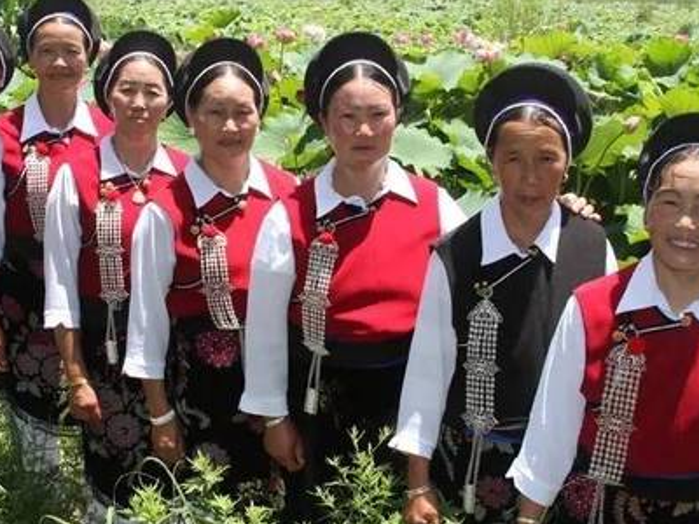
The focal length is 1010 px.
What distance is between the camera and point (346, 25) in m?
19.2

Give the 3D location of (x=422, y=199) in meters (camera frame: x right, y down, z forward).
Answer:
(0.17, -0.15, 2.38)

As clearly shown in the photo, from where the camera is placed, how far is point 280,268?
89.9 inches

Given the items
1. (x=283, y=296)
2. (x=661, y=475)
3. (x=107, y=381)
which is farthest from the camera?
(x=107, y=381)

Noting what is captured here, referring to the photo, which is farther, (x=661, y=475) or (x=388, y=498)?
(x=388, y=498)

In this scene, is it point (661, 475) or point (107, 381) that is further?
point (107, 381)

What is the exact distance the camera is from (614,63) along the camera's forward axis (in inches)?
211

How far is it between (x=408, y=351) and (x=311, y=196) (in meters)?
0.42

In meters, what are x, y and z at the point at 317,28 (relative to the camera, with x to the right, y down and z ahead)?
(-0.19, -1.40, 6.03)

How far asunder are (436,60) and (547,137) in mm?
2931

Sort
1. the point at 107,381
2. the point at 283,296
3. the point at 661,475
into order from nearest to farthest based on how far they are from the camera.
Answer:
the point at 661,475 < the point at 283,296 < the point at 107,381

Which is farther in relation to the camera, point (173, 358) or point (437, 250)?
point (173, 358)

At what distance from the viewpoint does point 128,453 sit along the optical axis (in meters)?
2.73

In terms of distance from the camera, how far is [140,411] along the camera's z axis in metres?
2.72

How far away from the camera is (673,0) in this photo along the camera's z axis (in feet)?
128

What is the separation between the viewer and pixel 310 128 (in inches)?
170

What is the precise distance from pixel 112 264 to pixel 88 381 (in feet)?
1.13

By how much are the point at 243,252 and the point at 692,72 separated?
386cm

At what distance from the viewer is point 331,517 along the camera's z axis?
2431mm

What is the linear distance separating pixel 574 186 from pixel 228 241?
195cm

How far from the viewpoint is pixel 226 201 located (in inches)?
97.5

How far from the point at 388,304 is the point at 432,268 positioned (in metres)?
0.19

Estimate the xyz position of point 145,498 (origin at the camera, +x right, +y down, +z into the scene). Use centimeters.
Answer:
(-40, 47, 198)
